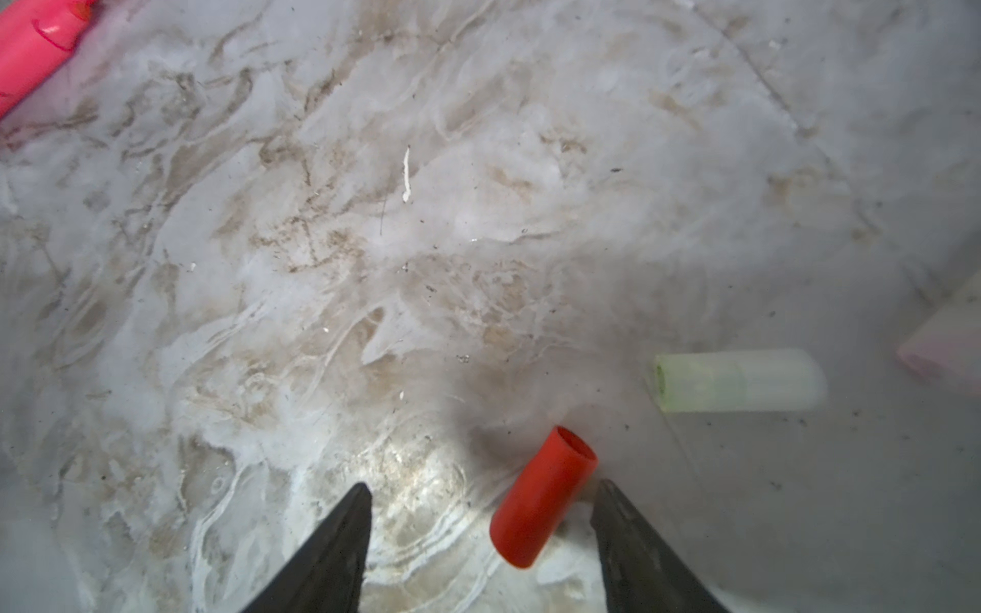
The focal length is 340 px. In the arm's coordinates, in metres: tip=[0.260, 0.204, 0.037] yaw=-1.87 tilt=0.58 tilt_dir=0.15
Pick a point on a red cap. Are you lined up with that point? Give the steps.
Red cap: at (529, 514)
Going straight down, the gripper lands at: (504, 467)
Error right in the picture ≈ 0.011 m
Error up in the picture ≈ -0.007 m
Picture right, in the arm's axes = (cos(yaw), sin(yaw)) = (cos(-1.87), sin(-1.87)) = (-0.295, -0.956)
Picture up, in the arm's axes = (-sin(yaw), cos(yaw)) = (0.956, -0.295)
Move = error right * picture right + error up * picture up = 0.011 * (-0.295, -0.956) + (-0.007) * (0.956, -0.295) = (-0.010, -0.008) m
Goal = tip + move = (0.260, 0.204) + (-0.010, -0.008) = (0.250, 0.196) m
Distance to move = sqrt((-0.010)^2 + (-0.008)^2) = 0.013 m
Lined up (within 0.02 m)? 0.013 < 0.02, so yes
